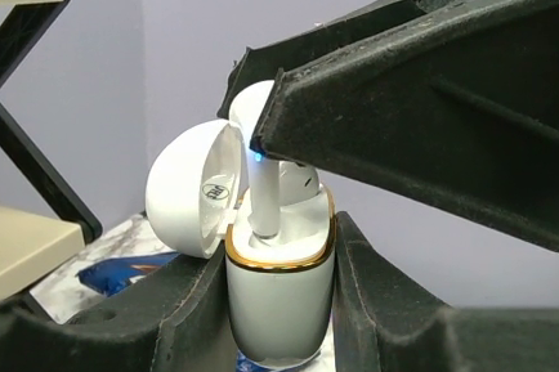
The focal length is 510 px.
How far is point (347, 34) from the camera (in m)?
0.114
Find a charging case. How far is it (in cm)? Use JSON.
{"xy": [281, 277], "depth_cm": 9.5}
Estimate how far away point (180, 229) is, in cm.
9.6
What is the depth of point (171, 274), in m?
0.096
